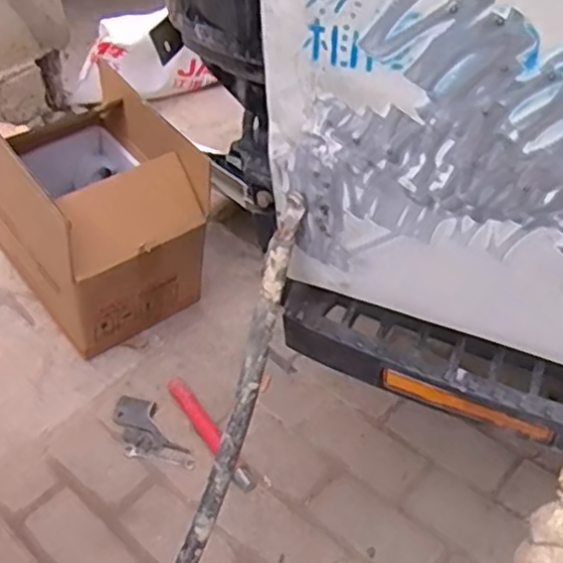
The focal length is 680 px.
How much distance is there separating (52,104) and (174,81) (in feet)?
1.149

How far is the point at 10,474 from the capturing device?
1.069 m

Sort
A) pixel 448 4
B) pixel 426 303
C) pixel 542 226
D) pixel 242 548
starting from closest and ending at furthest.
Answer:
pixel 448 4
pixel 542 226
pixel 426 303
pixel 242 548

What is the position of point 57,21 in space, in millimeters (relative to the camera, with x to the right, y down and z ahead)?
(-584, -677, 1756)

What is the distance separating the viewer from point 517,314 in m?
0.566

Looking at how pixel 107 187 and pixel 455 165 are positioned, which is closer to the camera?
pixel 455 165

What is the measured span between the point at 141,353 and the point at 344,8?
90.3 centimetres

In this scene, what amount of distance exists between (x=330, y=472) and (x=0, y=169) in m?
0.728

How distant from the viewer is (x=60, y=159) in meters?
1.296

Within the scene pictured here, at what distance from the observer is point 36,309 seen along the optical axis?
127.3 centimetres

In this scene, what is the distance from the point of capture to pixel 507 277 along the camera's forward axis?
539mm

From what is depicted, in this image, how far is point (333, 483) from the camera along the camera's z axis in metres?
1.037

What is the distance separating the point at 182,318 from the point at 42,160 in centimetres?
39.7

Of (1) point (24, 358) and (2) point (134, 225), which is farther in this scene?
(1) point (24, 358)

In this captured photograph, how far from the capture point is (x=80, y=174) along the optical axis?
4.345 ft

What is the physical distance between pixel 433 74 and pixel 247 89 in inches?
8.11

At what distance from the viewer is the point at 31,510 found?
3.367 feet

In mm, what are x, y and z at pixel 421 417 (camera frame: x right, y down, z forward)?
(225, 219, 1116)

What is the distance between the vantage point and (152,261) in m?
1.134

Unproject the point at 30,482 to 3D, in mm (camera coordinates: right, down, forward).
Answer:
(-396, 317, 1062)

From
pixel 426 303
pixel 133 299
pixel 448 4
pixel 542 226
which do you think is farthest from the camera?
pixel 133 299

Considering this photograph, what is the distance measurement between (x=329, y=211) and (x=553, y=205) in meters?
0.176

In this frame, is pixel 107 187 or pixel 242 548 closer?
pixel 242 548
